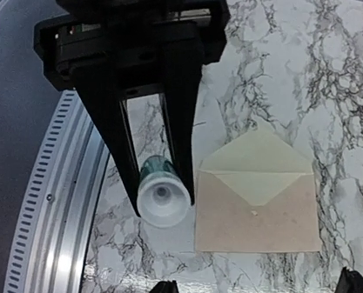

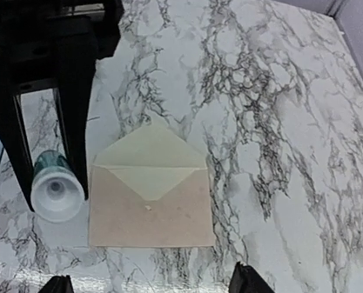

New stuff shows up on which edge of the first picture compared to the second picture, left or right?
left
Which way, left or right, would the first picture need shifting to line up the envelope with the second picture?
left
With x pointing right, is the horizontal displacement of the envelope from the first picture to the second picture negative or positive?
negative
